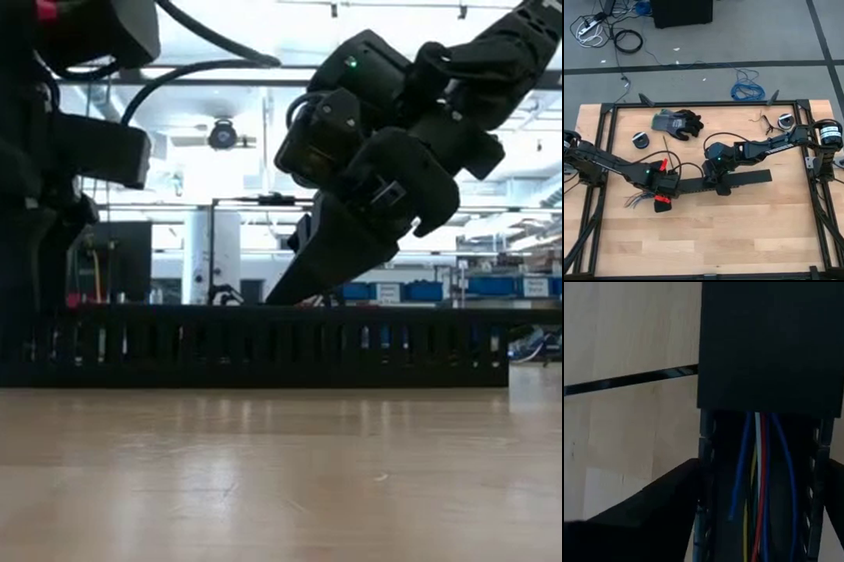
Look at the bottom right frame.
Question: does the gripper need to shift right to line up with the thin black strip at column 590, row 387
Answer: No.

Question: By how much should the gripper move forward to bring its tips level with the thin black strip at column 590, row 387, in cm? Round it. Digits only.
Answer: 5

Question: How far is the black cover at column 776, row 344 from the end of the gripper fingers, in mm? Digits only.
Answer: 53

